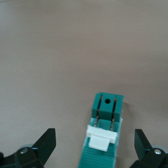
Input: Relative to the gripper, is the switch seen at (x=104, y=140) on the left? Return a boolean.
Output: False
